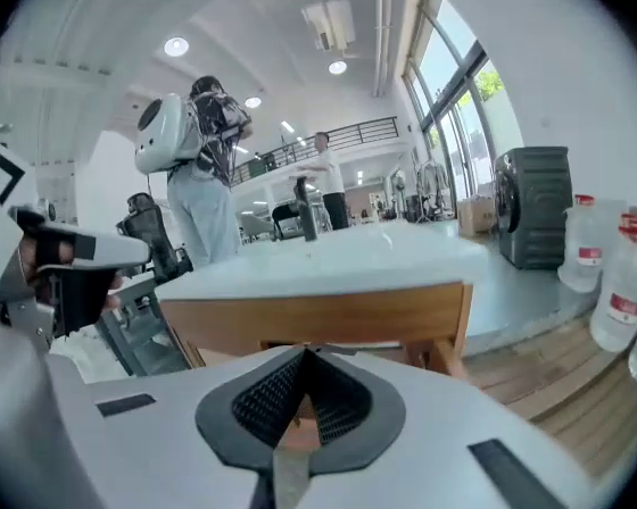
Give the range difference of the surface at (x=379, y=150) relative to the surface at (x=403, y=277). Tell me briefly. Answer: 4.88 meters more distance.
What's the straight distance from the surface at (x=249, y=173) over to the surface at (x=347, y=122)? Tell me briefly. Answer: 4.08 meters or so.
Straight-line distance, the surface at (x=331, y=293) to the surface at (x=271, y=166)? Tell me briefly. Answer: Best guess: 6.93 meters.
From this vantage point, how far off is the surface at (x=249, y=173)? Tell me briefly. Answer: Maybe 6.14 meters.
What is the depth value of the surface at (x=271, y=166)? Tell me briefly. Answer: Depth: 5.96 meters.
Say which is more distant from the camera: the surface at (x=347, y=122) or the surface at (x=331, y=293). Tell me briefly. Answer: The surface at (x=347, y=122) is deeper.
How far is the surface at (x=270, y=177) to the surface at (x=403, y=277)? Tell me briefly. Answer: Somewhere around 6.80 meters.
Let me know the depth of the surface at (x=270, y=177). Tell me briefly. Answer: Estimated at 6.02 meters.
